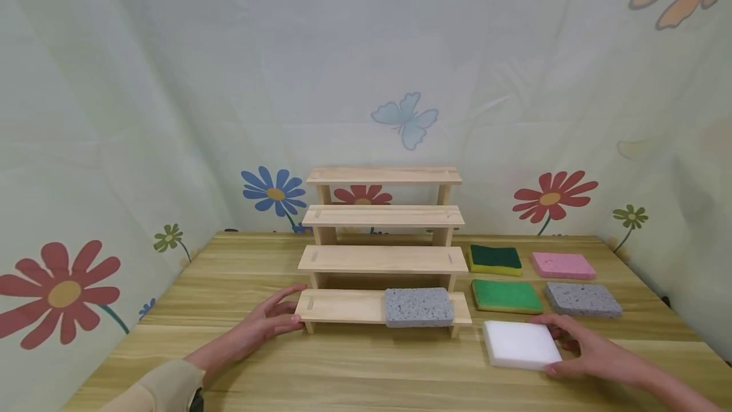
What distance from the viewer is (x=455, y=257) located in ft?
1.66

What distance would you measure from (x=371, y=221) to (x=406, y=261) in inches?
4.06

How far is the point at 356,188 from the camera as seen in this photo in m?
0.65

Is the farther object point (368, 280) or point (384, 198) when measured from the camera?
point (384, 198)

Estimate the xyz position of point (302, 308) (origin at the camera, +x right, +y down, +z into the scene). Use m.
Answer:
(-0.120, 0.192, 0.484)

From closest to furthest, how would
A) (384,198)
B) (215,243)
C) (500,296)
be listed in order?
(500,296)
(384,198)
(215,243)

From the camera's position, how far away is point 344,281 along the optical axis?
1.953 feet

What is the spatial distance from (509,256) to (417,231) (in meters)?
0.23

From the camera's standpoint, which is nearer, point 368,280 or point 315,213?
point 315,213

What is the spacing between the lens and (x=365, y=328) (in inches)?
19.97

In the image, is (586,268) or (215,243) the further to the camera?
(215,243)

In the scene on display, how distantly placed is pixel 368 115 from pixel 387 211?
204 mm

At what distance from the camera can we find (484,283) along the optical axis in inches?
22.60

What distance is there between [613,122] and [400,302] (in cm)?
53.7

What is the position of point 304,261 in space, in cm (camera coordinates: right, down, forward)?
(-12.3, 10.7, 50.7)

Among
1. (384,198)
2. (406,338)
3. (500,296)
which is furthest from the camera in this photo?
(384,198)

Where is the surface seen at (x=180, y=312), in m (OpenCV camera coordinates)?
(-0.372, 0.225, 0.543)

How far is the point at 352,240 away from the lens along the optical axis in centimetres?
72.8

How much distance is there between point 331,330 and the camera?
501mm

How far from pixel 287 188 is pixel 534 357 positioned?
1.914ft

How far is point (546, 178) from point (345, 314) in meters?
0.52

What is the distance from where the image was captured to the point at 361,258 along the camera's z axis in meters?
0.51

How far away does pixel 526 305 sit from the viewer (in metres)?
0.52
